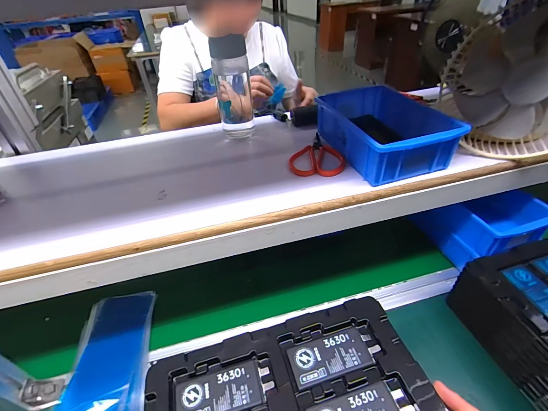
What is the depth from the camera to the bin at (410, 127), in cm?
43.7
